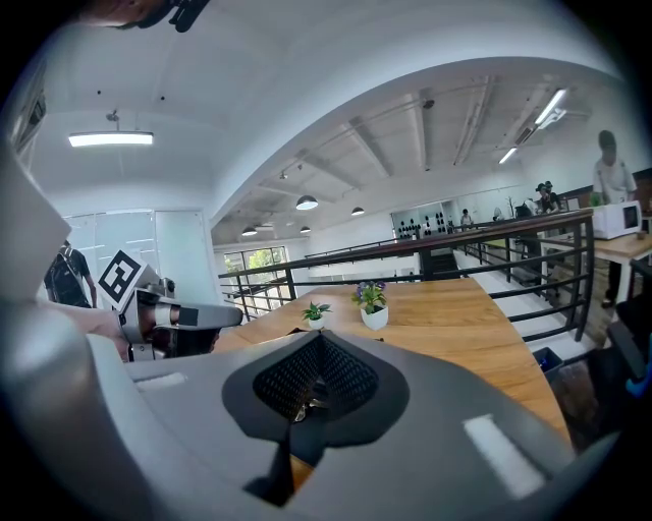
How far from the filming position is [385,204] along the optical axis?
17.775ft

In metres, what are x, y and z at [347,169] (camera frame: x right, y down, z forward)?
(0.709, -2.721, 4.410)

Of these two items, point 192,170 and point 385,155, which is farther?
point 385,155

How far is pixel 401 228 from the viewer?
18.953 feet

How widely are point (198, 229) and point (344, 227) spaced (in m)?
5.02

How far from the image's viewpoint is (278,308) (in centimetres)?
82.5

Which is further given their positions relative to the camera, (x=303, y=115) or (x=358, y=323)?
(x=303, y=115)

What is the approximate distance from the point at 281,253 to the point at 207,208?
398.4 centimetres

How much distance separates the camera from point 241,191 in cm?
201.4

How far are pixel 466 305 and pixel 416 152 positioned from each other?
16.455 feet

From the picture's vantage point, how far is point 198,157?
94.31 inches

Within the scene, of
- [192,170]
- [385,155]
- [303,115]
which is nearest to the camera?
[303,115]

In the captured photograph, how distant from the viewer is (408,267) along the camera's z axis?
489.8cm

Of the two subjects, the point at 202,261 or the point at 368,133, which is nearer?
the point at 202,261

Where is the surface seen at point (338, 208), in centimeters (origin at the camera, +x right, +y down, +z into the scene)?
(55.6, -198.6, 613.1)

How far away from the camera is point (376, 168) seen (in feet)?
14.66

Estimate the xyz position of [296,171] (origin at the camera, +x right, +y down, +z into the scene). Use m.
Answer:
(-0.760, -2.301, 3.823)

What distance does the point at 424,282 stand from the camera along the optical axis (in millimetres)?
764

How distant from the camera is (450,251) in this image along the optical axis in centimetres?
425.7

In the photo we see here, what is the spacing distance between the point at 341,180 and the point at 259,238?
3760 millimetres

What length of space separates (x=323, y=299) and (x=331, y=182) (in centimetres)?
480.4

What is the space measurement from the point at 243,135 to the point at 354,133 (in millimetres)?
2365

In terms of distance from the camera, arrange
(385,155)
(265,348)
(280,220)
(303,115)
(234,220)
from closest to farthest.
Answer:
1. (265,348)
2. (303,115)
3. (385,155)
4. (234,220)
5. (280,220)
